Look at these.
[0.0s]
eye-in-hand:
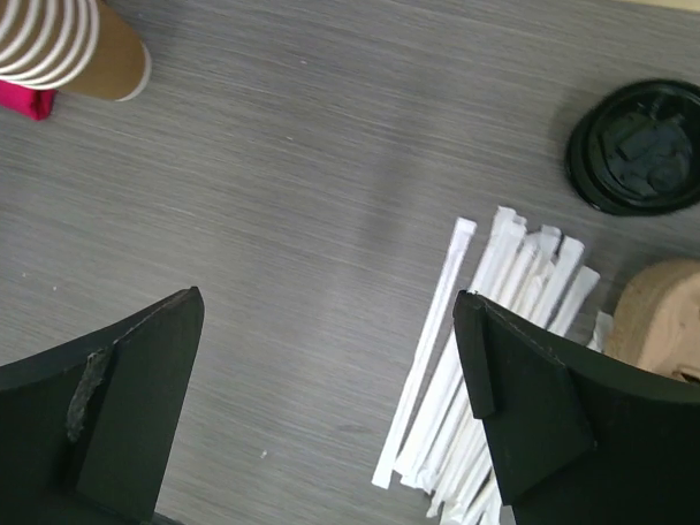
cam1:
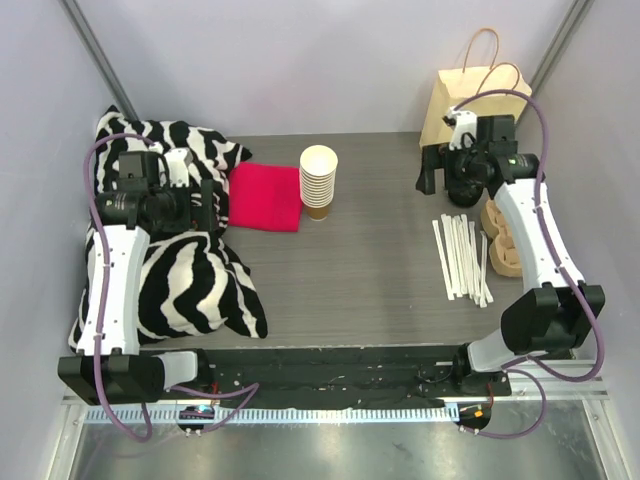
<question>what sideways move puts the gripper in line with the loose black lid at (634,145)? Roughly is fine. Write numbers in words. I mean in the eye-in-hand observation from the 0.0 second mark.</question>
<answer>Twenty-one centimetres right</answer>
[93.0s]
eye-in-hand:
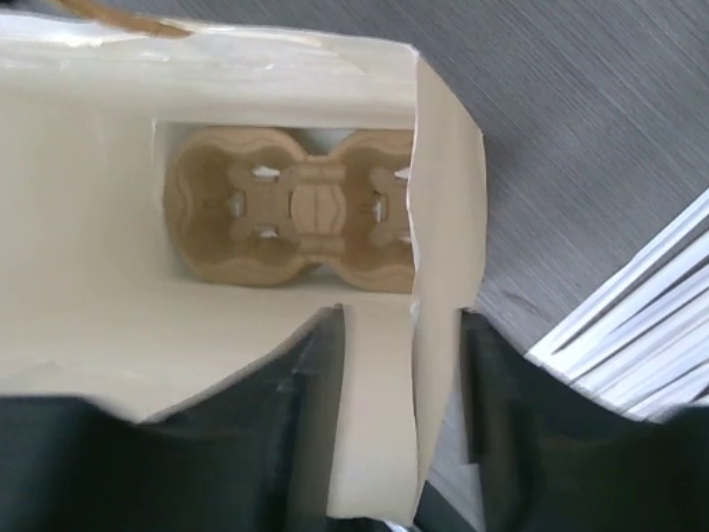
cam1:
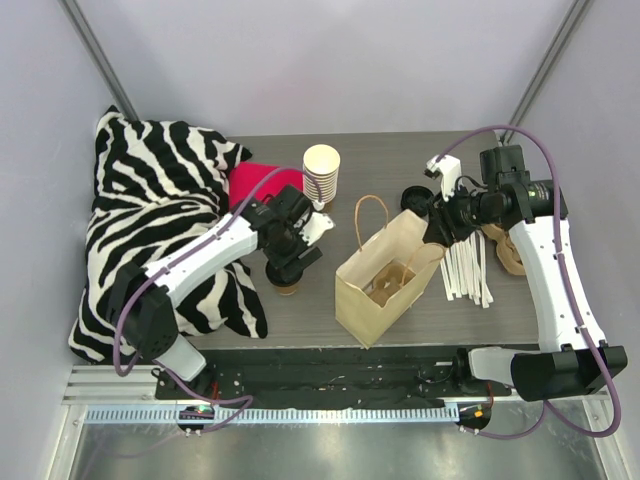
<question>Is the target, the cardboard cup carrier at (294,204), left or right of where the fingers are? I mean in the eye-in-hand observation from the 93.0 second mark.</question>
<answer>Left</answer>
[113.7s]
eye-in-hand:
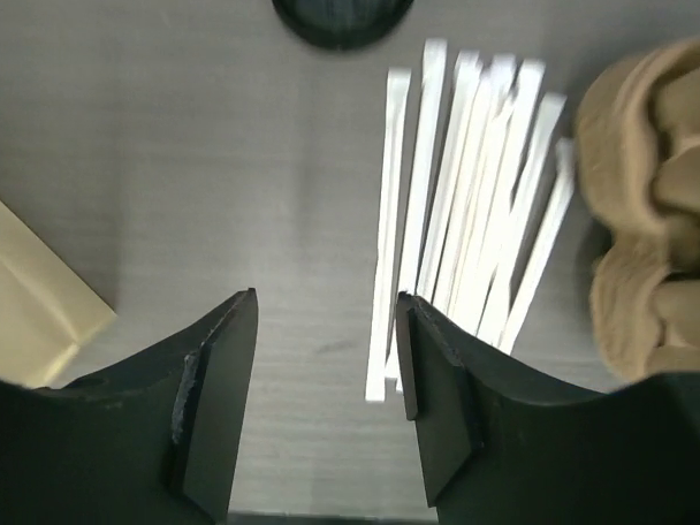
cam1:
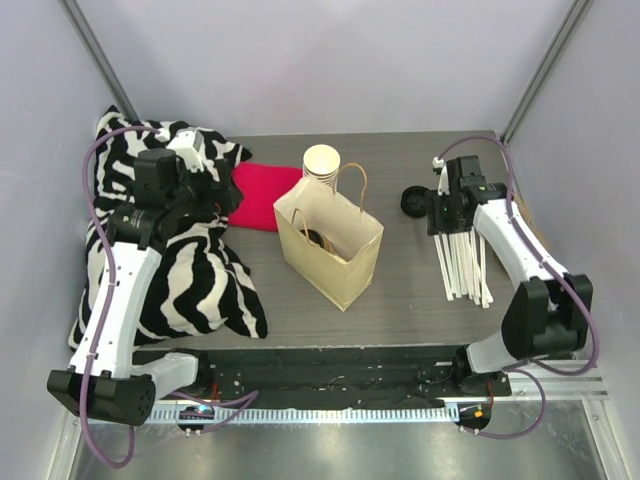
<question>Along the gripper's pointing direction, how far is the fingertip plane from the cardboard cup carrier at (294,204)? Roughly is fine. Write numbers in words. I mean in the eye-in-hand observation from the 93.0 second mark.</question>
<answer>Eighteen centimetres</answer>
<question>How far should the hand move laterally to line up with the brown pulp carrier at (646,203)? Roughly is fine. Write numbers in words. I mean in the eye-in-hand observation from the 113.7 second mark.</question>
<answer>Seventeen centimetres right</answer>
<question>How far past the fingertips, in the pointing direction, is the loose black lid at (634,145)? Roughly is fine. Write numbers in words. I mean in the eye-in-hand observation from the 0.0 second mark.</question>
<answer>Seventeen centimetres</answer>
